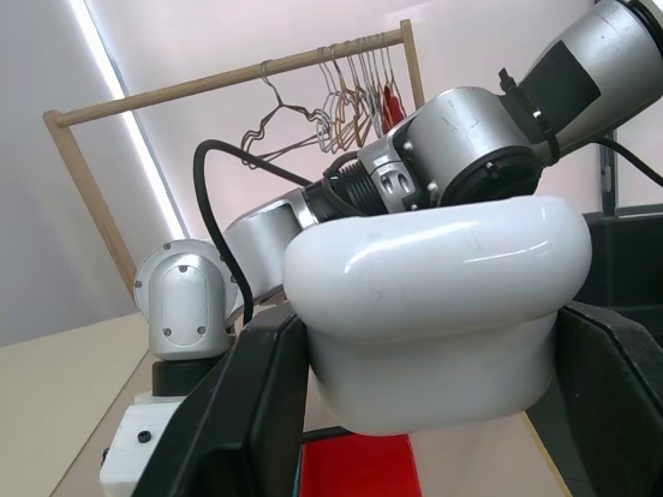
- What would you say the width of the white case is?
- 1.9 inches
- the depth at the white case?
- 3.1 inches
